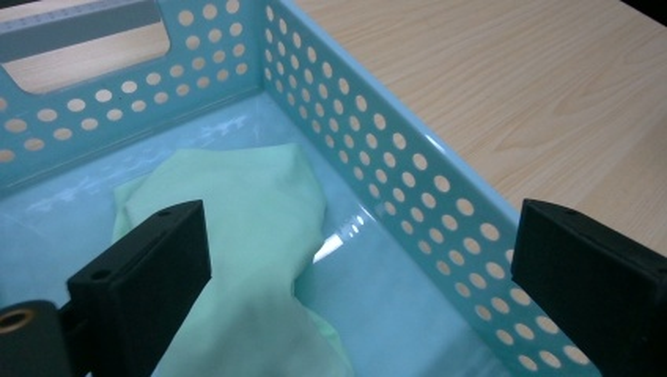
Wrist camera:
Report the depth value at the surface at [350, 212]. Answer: 22.4 cm.
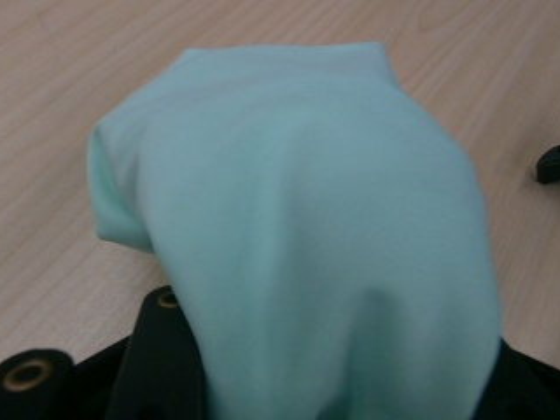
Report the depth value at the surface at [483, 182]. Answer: 21.0 cm.
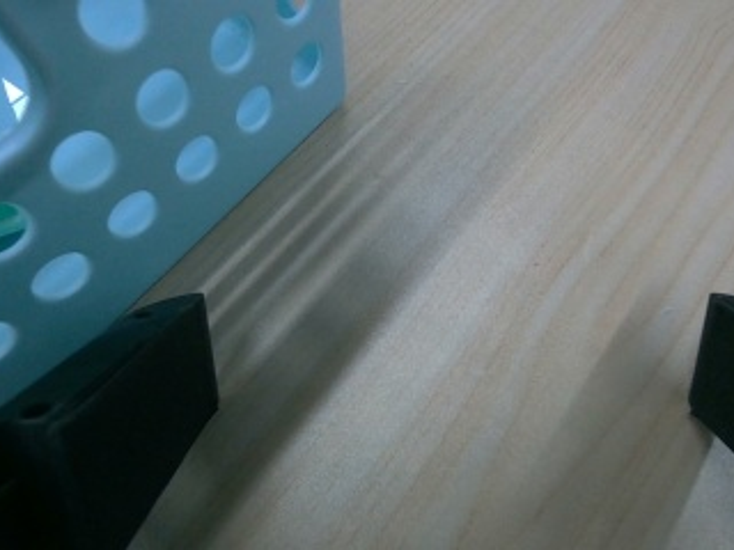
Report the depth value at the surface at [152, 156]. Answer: 8.4 cm.
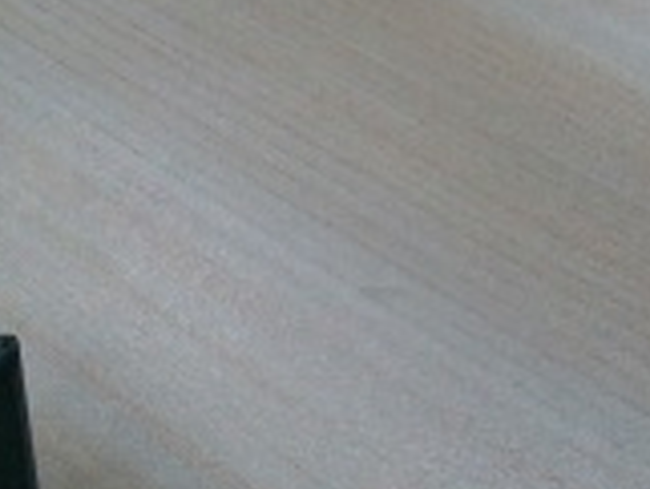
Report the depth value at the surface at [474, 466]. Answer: 10.1 cm.
